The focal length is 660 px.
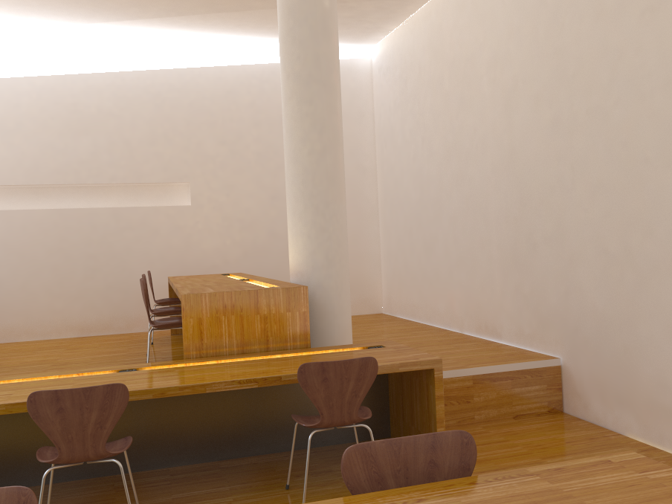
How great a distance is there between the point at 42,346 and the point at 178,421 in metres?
3.33

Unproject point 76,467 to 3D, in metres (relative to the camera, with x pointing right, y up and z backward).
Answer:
(-1.43, -1.18, -3.66)

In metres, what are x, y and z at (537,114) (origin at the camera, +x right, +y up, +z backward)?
(1.44, 0.99, -4.68)

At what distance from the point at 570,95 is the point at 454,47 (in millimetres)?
1835

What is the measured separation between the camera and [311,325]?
4.55 m

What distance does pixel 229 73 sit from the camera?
7581 mm

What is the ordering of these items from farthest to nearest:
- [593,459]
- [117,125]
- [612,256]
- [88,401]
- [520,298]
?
[117,125], [520,298], [612,256], [88,401], [593,459]

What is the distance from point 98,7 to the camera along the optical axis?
6.33 metres

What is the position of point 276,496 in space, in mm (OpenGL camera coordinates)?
(-292, -1207, -3268)

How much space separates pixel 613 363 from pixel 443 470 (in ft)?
8.64

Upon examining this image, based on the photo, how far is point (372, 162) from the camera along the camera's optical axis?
804cm

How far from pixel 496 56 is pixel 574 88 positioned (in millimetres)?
1083

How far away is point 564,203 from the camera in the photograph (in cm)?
442

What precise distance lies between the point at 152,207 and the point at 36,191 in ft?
4.03

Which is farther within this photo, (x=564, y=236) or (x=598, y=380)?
(x=564, y=236)

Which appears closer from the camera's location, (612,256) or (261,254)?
(612,256)

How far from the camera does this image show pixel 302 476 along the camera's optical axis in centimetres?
353

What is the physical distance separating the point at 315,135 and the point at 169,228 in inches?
133

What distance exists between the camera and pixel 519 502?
1.53m

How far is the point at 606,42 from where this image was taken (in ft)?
12.9

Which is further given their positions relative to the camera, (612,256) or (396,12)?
(396,12)

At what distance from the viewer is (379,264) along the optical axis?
8.06 meters

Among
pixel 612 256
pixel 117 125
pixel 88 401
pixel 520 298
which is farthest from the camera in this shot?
pixel 117 125
